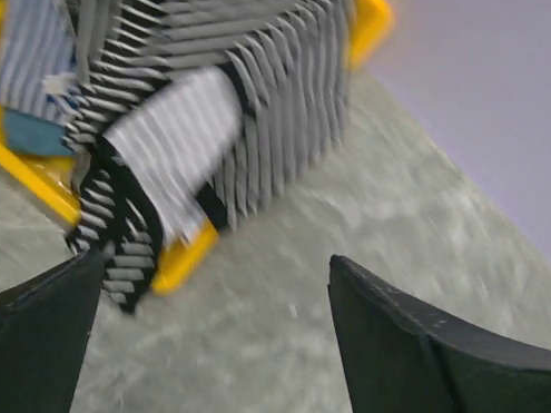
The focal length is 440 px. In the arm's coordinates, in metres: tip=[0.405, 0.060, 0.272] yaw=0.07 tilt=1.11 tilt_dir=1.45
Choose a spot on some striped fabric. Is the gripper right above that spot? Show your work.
Striped fabric: pixel (256, 12)
Going straight down, the gripper lands at: (136, 281)
Offset right in the image ≈ 0.063 m
Offset up in the image ≈ 0.185 m
Image right, in the arm's axes = (cos(yaw), sin(yaw)) = (cos(0.07), sin(0.07)) = (0.998, 0.070)
Image up, in the arm's axes = (-sin(yaw), cos(yaw)) = (-0.070, 0.998)
Move = offset right × image right + offset up × image up = 0.063 × (0.998, 0.070) + 0.185 × (-0.070, 0.998) = (0.050, 0.189) m
Target = tip + move = (0.405, 0.060) + (0.050, 0.189) = (0.455, 0.249) m
Distance to move = √(0.050² + 0.189²) = 0.196 m
Lined up (within 0.02 m)? 0.196 ≥ 0.02, so no
